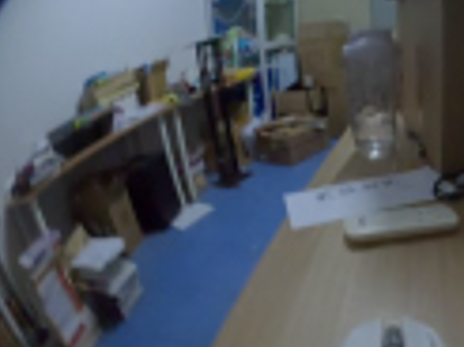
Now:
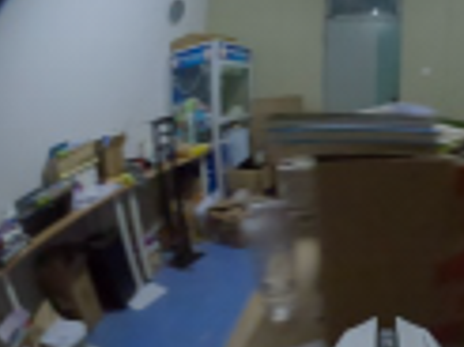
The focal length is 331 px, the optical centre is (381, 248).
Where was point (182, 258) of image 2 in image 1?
[229, 178]
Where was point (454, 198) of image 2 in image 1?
out of view
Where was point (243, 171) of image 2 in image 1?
[292, 93]
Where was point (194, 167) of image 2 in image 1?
[240, 91]
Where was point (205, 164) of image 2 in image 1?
[251, 88]
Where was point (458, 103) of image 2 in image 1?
out of view
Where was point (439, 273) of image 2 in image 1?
out of view
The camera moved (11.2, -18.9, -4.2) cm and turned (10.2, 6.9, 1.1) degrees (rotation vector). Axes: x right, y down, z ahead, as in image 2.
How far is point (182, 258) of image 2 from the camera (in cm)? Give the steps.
Same point in image 1: (229, 178)
Lens distortion: too large to triangulate
Estimated depth ≈ 223.2 cm
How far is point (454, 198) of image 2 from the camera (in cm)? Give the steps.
Same point in image 1: out of view, so can't triangulate
Estimated depth ≈ 42.2 cm
